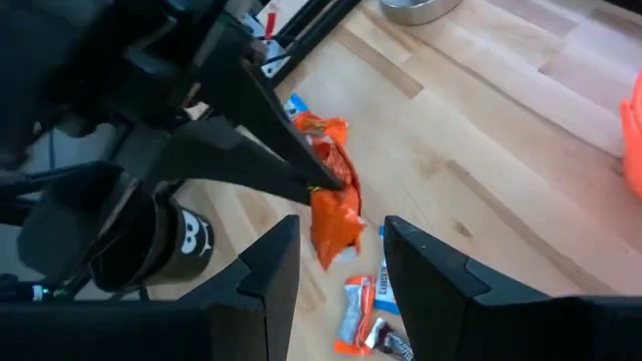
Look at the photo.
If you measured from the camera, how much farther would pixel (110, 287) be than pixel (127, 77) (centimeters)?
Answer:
Pixel (110, 287) is farther from the camera than pixel (127, 77) by 30.8 cm.
